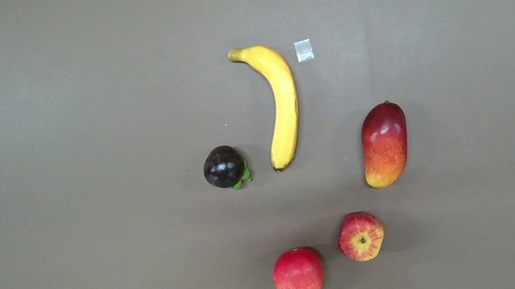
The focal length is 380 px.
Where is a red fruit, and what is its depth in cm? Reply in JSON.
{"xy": [297, 272], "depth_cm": 54.5}
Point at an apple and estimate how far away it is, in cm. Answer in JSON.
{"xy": [362, 232], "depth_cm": 53.1}
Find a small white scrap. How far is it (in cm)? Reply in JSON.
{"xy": [304, 48], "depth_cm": 55.3}
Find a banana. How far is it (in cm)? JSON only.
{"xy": [269, 64], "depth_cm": 53.2}
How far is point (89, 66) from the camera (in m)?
0.583
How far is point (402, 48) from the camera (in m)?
0.541
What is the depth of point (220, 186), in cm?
55.7
